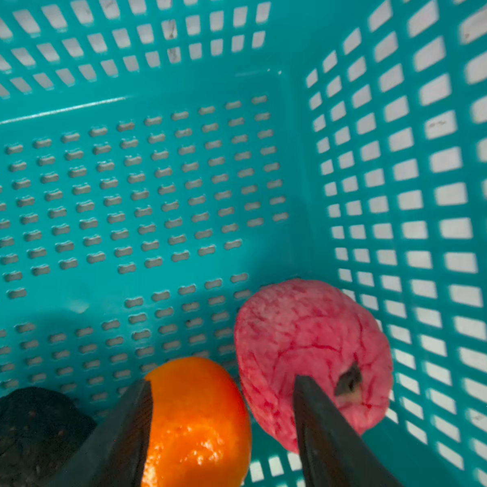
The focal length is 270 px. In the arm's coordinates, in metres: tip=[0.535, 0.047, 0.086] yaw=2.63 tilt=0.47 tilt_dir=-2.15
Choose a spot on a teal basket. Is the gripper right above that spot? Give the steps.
Teal basket: pixel (101, 164)
Going straight down, the gripper lands at: (212, 327)
Error right in the picture ~ -0.061 m
Error up in the picture ~ 0.087 m
Picture right, in the arm's axes = (cos(yaw), sin(yaw)) = (cos(2.63), sin(2.63)) = (-0.872, 0.490)
Picture up, in the arm's axes = (-sin(yaw), cos(yaw)) = (-0.490, -0.872)
Move = error right * picture right + error up * picture up = -0.061 * (-0.872, 0.490) + 0.087 * (-0.490, -0.872) = (0.011, -0.106) m
Target = tip + move = (0.535, 0.047) + (0.011, -0.106) = (0.546, -0.059) m
Length of the move = sqrt(0.011**2 + (-0.106)**2) = 0.107 m
Lined up (within 0.02 m)? 0.107 >= 0.02, so no
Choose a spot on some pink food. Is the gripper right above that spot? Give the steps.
Pink food: pixel (304, 332)
Going straight down, the gripper lands at: (212, 327)
Error right in the picture ~ 0.037 m
Error up in the picture ~ 0.012 m
Picture right, in the arm's axes = (cos(yaw), sin(yaw)) = (cos(2.63), sin(2.63)) = (-0.872, 0.490)
Picture up, in the arm's axes = (-sin(yaw), cos(yaw)) = (-0.490, -0.872)
Move = error right * picture right + error up * picture up = 0.037 * (-0.872, 0.490) + 0.012 * (-0.490, -0.872) = (-0.038, 0.008) m
Target = tip + move = (0.535, 0.047) + (-0.038, 0.008) = (0.497, 0.055) m
Length of the move = sqrt((-0.038)**2 + 0.008**2) = 0.039 m
Lined up (within 0.02 m)? 0.039 >= 0.02, so no
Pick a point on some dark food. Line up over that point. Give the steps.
Dark food: pixel (9, 447)
Going straight down, the gripper lands at: (212, 327)
Error right in the picture ~ -0.096 m
Error up in the picture ~ -0.043 m
Picture right, in the arm's axes = (cos(yaw), sin(yaw)) = (cos(2.63), sin(2.63)) = (-0.872, 0.490)
Picture up, in the arm's axes = (-sin(yaw), cos(yaw)) = (-0.490, -0.872)
Move = error right * picture right + error up * picture up = -0.096 * (-0.872, 0.490) + (-0.043) * (-0.490, -0.872) = (0.105, -0.010) m
Target = tip + move = (0.535, 0.047) + (0.105, -0.010) = (0.640, 0.037) m
Length of the move = sqrt(0.105**2 + (-0.010)**2) = 0.105 m
Lined up before the move (within 0.02 m)? 0.105 >= 0.02, so no
